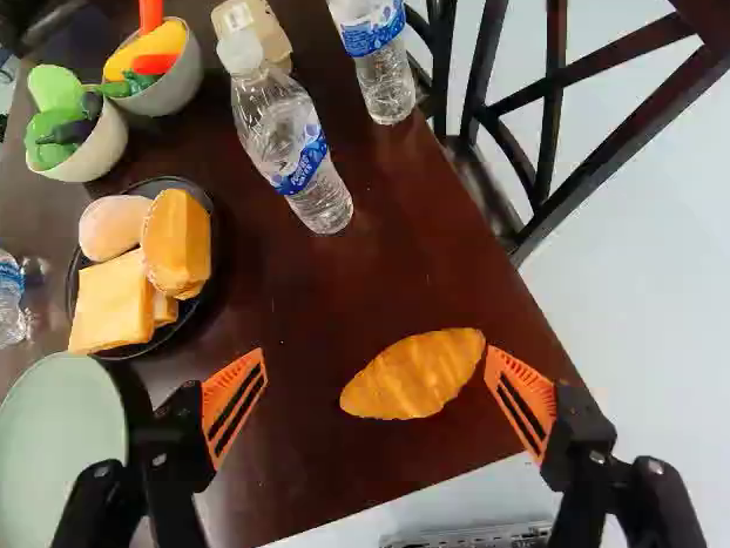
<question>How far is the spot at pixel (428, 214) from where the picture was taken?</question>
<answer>roughly 12.8 inches</answer>
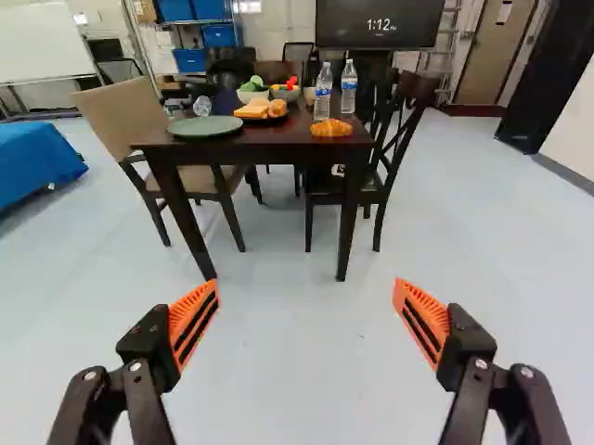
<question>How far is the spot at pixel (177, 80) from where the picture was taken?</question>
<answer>roughly 141.0 inches</answer>
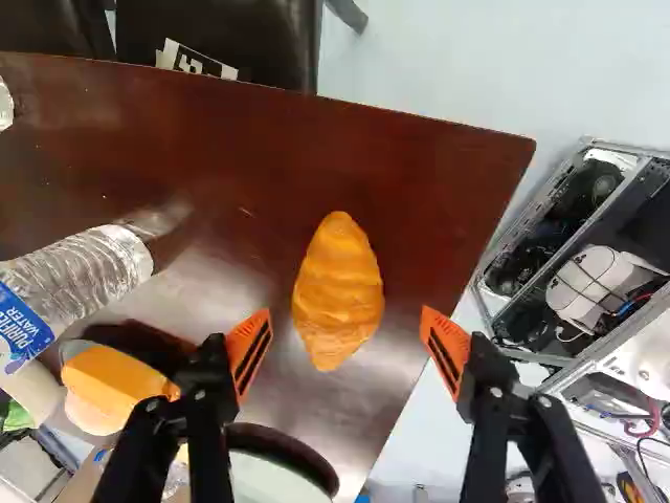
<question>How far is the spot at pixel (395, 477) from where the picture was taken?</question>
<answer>roughly 75.3 inches</answer>
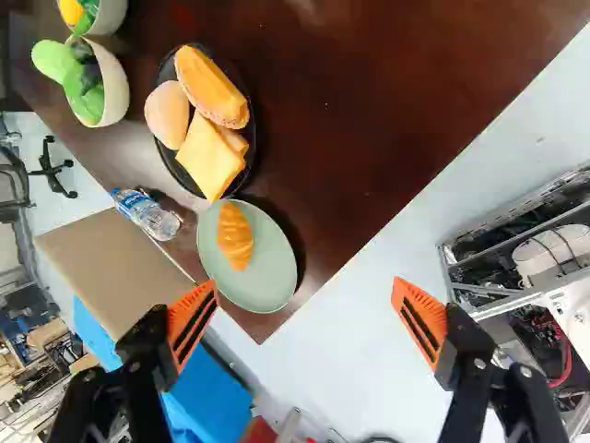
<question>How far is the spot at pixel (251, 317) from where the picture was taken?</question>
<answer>roughly 21.7 inches</answer>
